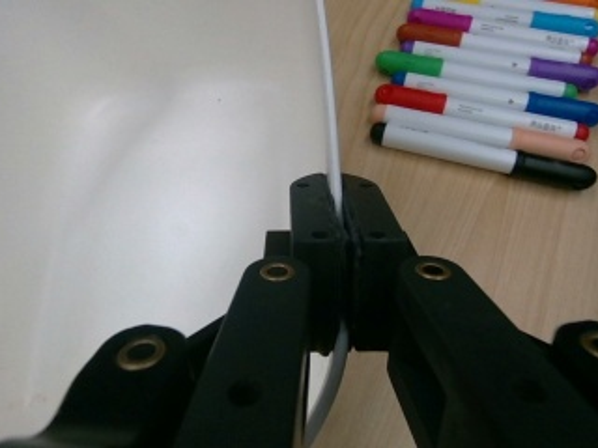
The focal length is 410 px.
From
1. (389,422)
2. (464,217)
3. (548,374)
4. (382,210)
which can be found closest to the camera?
(548,374)

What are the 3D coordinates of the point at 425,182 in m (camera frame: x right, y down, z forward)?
(0.080, -0.027, 0.257)

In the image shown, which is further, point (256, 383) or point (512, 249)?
point (512, 249)

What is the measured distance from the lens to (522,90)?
0.890 ft

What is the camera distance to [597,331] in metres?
0.063

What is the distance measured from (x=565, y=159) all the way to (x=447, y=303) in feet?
0.753

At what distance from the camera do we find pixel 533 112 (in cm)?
26.3

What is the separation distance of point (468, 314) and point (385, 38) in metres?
0.304

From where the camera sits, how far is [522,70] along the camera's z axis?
277 mm

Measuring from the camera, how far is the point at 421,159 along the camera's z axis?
10.42 inches

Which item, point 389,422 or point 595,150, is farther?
point 595,150

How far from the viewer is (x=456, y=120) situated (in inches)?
10.24

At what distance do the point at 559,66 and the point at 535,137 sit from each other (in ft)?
0.210

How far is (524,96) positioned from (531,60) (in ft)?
0.111

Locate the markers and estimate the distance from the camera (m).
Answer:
[479, 96], 0.270 m

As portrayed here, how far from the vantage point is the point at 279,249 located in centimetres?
9.5

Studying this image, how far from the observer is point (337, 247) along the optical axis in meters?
0.084

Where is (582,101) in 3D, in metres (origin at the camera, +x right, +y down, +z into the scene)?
(0.183, -0.079, 0.257)
